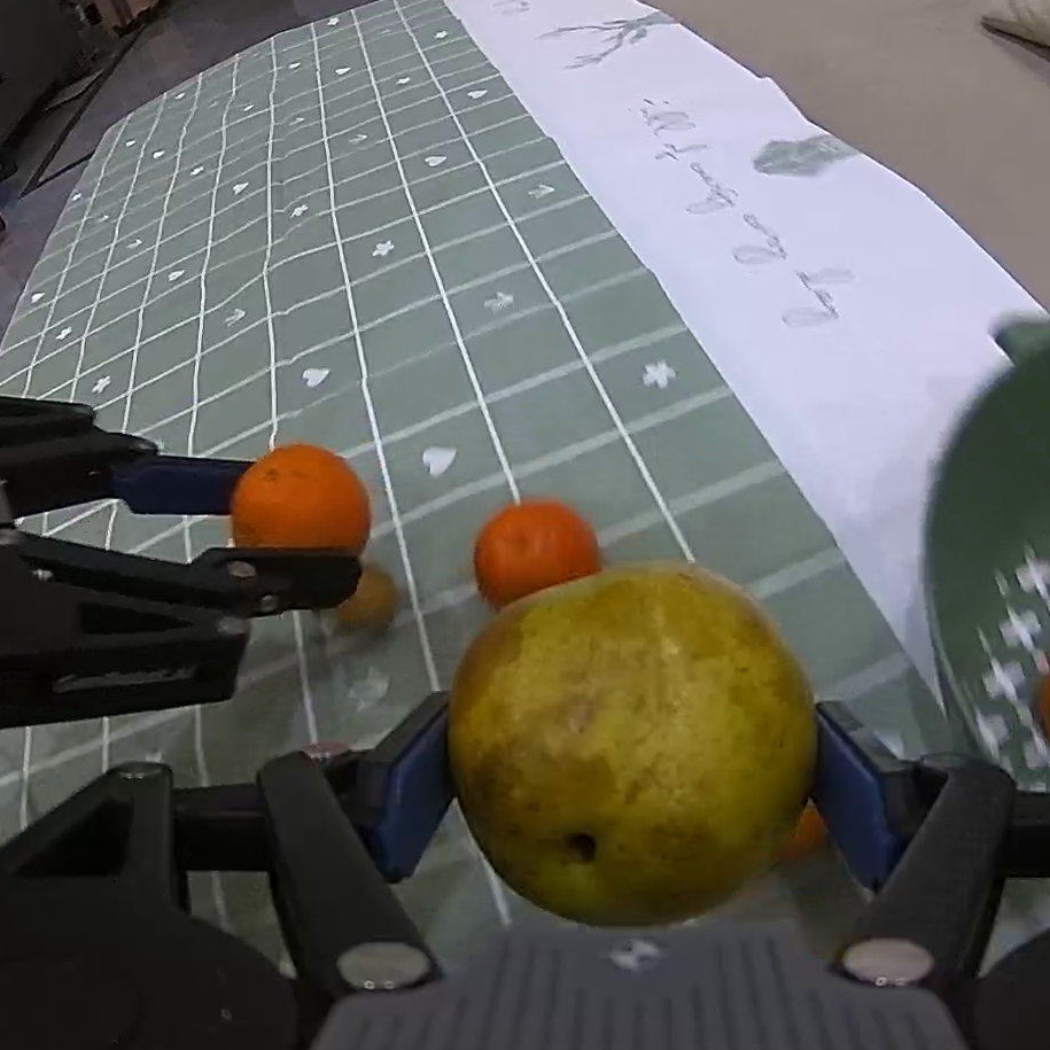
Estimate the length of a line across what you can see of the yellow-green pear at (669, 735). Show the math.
Actual span ≈ 5.1 cm
Endpoints: (462, 808), (808, 688)
Apparent span = √((808 - 462)² + (808 - 688)²) = 366 px
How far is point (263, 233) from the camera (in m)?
0.515
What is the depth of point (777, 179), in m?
0.444
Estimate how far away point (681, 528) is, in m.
0.310
